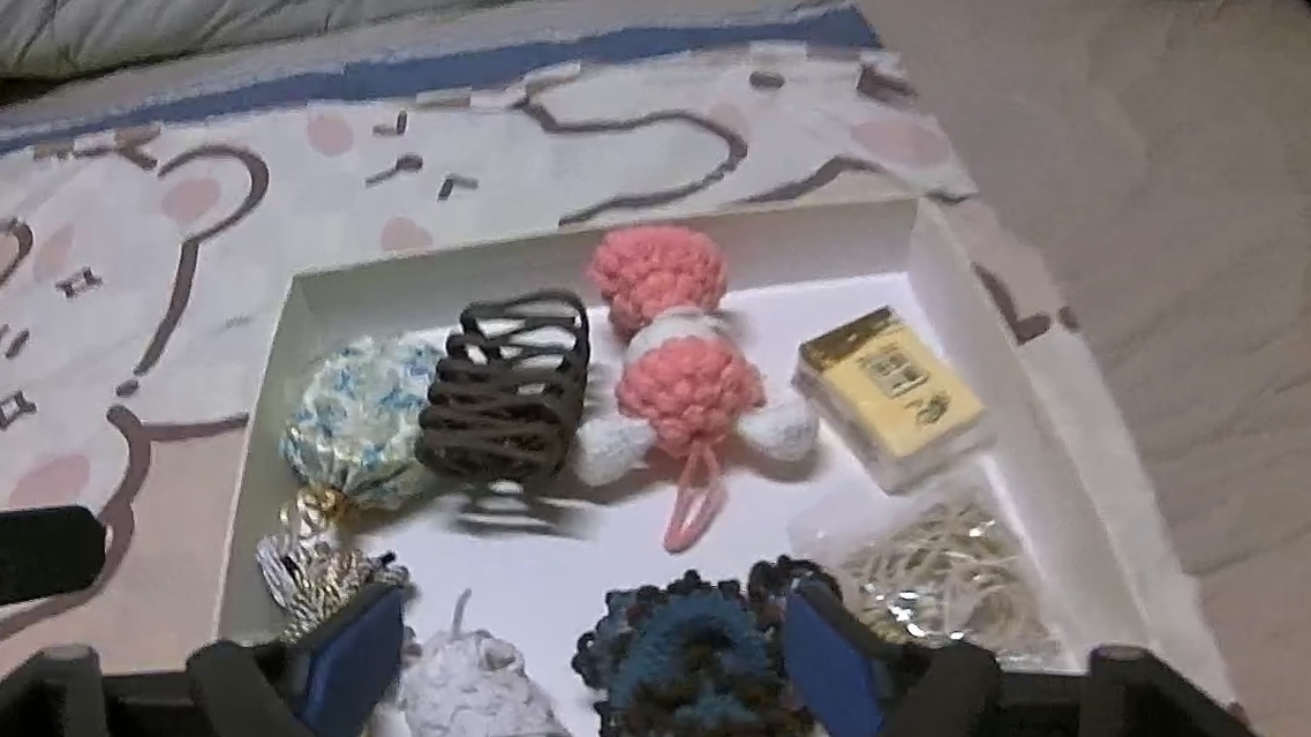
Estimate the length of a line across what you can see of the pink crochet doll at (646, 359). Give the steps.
Actual size ≈ 11.8 cm
Opposite edges: (590, 262), (724, 496)
Size in the image = √((724 − 590)² + (496 − 262)²) = 270 px
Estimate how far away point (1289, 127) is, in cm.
54.4
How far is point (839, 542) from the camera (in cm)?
32.4
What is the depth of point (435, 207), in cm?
48.5
